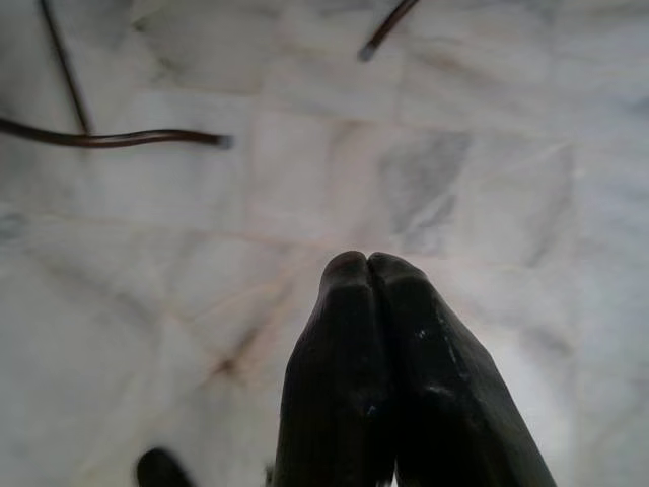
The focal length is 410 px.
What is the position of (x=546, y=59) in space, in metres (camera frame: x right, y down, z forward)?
(0.443, -0.361, 0.817)

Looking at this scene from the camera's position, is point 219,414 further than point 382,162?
No

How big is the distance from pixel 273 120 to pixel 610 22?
0.72 metres

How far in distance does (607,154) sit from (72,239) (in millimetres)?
1045

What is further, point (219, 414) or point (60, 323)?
point (60, 323)

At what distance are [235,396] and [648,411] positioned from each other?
645 millimetres

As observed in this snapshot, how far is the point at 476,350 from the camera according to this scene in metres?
0.07

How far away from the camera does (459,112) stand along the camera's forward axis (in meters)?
0.80

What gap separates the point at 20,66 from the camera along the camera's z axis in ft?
2.85

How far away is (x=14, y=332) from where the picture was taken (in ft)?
2.51

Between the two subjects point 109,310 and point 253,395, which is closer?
point 253,395

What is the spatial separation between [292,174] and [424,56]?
0.37 m

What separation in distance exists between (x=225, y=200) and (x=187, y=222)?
0.278 feet

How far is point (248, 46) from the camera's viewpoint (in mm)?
854

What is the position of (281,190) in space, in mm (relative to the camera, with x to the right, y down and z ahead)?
(-85, -92, 776)

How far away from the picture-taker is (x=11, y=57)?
0.88 metres

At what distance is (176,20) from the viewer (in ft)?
2.89

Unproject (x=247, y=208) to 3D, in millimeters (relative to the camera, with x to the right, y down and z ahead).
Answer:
(-148, -57, 773)

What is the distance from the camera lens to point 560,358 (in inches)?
25.73

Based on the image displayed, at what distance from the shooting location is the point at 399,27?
2.790 feet

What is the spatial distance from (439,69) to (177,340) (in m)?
0.72
